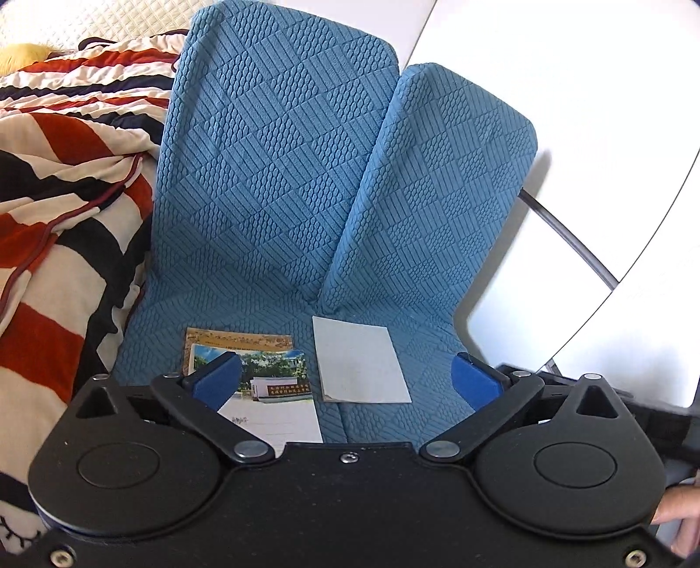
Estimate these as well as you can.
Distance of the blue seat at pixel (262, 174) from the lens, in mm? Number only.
523
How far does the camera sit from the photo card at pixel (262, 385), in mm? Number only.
449
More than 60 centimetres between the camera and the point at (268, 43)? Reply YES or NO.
NO.
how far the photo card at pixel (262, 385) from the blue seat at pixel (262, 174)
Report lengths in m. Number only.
0.342
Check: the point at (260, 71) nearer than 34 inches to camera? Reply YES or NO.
YES.
